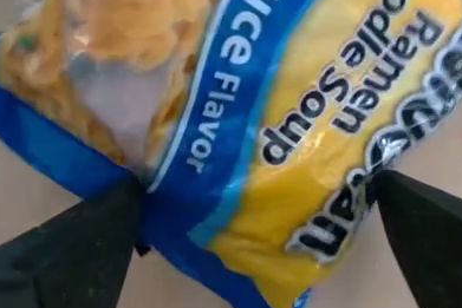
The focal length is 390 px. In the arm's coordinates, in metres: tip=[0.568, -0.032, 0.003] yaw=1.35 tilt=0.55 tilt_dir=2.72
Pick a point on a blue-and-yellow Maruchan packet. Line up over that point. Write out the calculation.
Blue-and-yellow Maruchan packet: pixel (316, 120)
Where the gripper would land: (257, 198)
Offset right in the picture ≈ 0.008 m
Offset up in the picture ≈ 0.017 m
Picture right, in the arm's axes = (cos(yaw), sin(yaw)) = (cos(1.35), sin(1.35)) = (0.219, 0.976)
Picture up, in the arm's axes = (-sin(yaw), cos(yaw)) = (-0.976, 0.219)
Move = offset right * picture right + offset up * picture up = 0.008 * (0.219, 0.976) + 0.017 * (-0.976, 0.219) = (-0.015, 0.012) m
Target = tip + move = (0.568, -0.032) + (-0.015, 0.012) = (0.553, -0.020) m
Distance to move = sqrt((-0.015)^2 + 0.012^2) = 0.019 m
Lined up before moving (within 0.02 m)? 0.019 < 0.02, so yes
